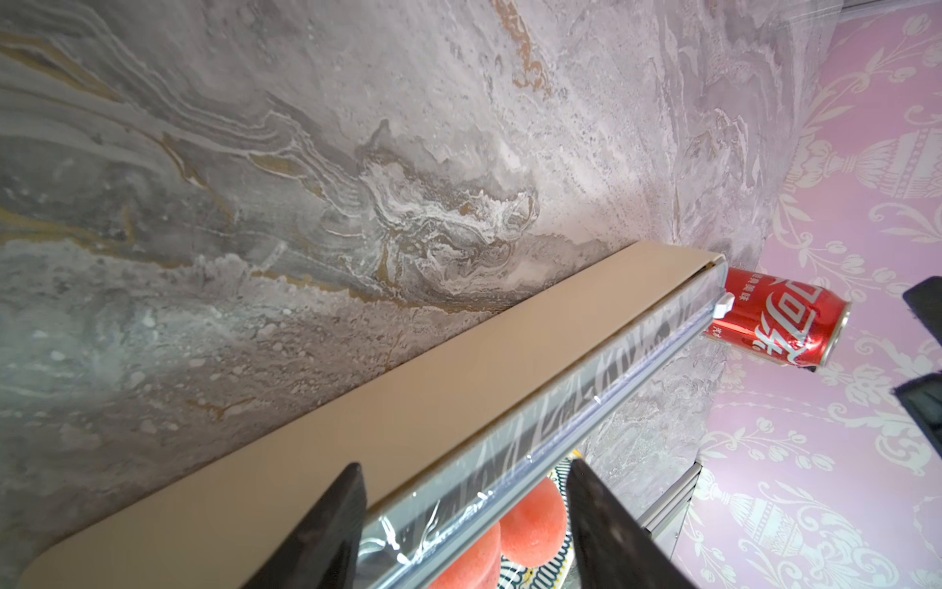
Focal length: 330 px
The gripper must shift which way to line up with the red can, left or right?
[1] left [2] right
2
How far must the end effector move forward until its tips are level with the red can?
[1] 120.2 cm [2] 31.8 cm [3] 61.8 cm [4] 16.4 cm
4
